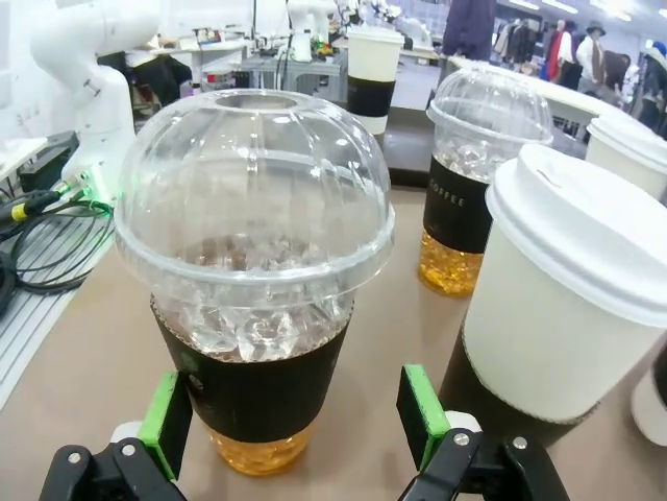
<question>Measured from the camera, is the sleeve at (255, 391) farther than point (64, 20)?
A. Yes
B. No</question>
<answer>B</answer>
